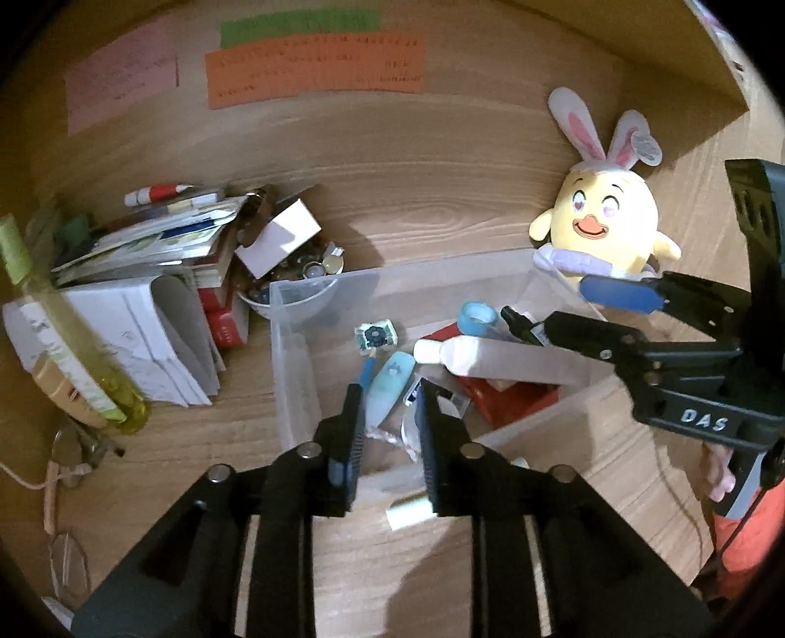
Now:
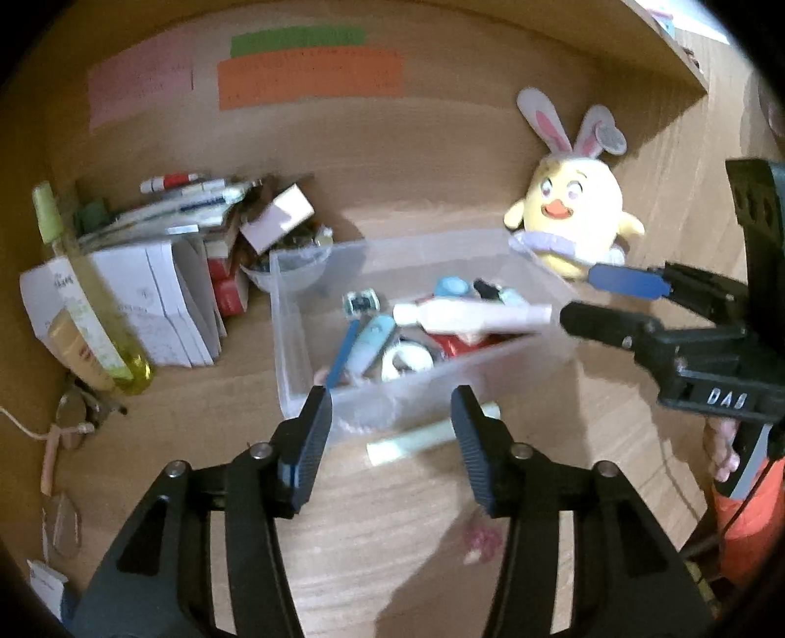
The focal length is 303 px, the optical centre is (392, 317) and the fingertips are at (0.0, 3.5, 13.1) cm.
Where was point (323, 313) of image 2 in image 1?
[333, 349]
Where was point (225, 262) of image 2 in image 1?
[219, 291]
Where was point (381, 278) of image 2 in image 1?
[398, 301]
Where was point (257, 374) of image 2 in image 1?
[259, 420]
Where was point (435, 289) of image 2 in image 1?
[459, 316]
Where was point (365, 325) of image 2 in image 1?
[381, 366]
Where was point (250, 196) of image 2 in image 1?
[247, 210]
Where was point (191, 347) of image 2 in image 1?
[185, 388]
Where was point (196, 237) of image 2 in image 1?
[180, 269]
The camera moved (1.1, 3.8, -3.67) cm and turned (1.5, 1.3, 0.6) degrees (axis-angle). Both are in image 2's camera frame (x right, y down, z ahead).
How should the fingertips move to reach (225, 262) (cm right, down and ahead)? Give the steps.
Match in image 1: (219, 291)
Lens distortion: too large to triangulate
Estimated depth ≈ 25.5 cm
Right of the camera ≈ -15.9 cm
Down from the camera ≈ -5.3 cm
Offset = (right, down, depth) - fingertips = (-15.9, -5.3, 25.5) - (0.0, 3.5, 13.1) = (-15.9, -8.8, 12.4) cm
Between the fingers? no
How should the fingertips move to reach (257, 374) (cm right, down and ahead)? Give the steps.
Match in image 1: (259, 420)
Lens distortion: too large to triangulate
Estimated depth ≈ 25.2 cm
Right of the camera ≈ -12.2 cm
Down from the camera ≈ 5.2 cm
Offset = (right, down, depth) - fingertips = (-12.2, 5.2, 25.2) - (0.0, 3.5, 13.1) = (-12.2, 1.7, 12.1) cm
Between the fingers? no
